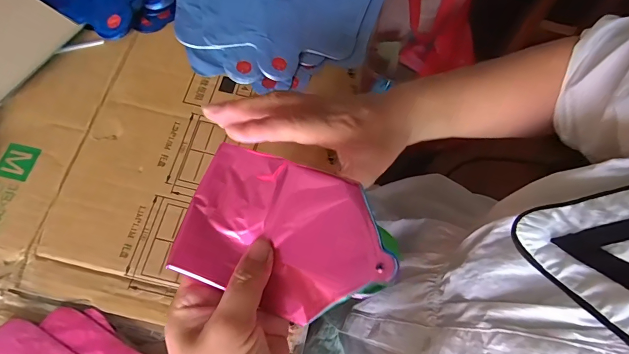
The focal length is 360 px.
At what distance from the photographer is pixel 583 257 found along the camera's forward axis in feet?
0.642

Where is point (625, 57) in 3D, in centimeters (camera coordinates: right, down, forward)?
(22.9, -8.8, 26.4)

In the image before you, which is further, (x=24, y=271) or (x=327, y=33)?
(x=327, y=33)

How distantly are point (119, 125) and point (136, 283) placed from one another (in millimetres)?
154

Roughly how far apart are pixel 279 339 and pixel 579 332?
16.9 cm

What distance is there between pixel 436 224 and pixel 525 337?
20.8 cm

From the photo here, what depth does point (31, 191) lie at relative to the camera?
327 millimetres

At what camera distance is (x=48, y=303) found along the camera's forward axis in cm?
29.6

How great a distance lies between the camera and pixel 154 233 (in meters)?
0.321

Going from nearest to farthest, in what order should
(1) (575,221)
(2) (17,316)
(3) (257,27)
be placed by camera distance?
1. (1) (575,221)
2. (2) (17,316)
3. (3) (257,27)

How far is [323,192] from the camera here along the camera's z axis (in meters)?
0.217

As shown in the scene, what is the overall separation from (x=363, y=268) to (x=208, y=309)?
0.095 m

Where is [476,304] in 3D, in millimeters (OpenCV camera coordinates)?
(112, 88, 247)

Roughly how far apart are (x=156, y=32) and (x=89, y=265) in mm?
247

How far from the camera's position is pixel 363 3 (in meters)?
0.424

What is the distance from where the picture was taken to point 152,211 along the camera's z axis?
1.071ft

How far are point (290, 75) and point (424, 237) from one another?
9.02 inches

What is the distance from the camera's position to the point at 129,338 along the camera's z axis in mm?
293

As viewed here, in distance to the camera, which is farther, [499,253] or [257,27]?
[257,27]

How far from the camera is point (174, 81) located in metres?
0.373

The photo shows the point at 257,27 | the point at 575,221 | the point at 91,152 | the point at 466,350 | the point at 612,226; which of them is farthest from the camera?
the point at 257,27

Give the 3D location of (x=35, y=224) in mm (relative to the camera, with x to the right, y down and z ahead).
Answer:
(-246, 42, 316)

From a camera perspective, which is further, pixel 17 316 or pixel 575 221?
pixel 17 316
